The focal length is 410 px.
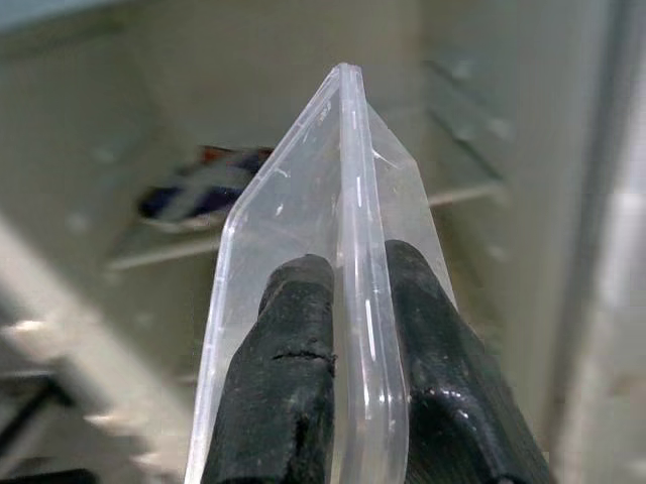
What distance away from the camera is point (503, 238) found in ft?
1.20

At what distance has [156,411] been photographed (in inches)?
16.59

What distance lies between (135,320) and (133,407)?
0.278 feet

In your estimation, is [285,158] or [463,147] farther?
[463,147]

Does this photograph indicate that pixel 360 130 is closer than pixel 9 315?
Yes

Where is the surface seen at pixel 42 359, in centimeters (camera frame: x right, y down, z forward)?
(-22.4, 9.9, 32.2)

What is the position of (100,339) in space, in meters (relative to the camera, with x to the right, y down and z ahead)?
(-0.201, 0.094, 0.366)

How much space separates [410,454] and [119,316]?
0.40 meters

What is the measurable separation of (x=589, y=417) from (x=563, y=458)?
2.43 inches

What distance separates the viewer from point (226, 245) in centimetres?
17.9

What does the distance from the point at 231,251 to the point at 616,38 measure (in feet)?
0.67

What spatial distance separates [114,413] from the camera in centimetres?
37.3

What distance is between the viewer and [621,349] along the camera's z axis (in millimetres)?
262

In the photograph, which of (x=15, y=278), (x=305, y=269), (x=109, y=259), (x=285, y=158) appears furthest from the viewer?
(x=109, y=259)

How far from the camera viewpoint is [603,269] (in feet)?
0.75

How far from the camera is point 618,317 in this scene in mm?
245

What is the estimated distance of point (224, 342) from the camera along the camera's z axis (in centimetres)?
14.6

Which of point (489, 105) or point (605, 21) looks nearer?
point (605, 21)

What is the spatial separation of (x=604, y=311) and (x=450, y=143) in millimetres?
253

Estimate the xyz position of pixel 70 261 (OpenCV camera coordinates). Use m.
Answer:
(-0.218, 0.022, 0.348)

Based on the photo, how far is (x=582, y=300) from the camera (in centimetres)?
26.0

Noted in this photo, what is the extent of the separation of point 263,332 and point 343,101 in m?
0.08

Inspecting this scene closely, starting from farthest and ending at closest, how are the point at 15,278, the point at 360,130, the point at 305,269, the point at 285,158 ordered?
the point at 15,278, the point at 285,158, the point at 360,130, the point at 305,269
